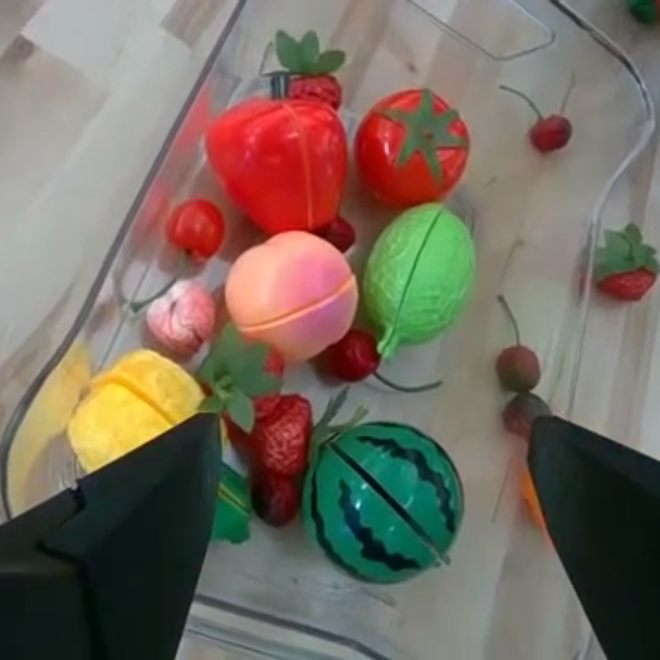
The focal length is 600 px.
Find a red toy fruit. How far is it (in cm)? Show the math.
Pixel: (415, 134)
Opposite edges: (369, 190), (451, 108)
Size in pixels = √((451 − 369)² + (190 − 108)²) = 116 px
True size ≈ 5.2 cm
Depth = focal length × true size / size in pixels = 600 × 5.2 / 116 = 26.9 cm
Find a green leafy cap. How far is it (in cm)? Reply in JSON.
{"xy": [626, 255], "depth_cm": 34.0}
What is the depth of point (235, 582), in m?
0.24
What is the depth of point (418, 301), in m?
0.25
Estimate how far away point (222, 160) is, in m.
0.24
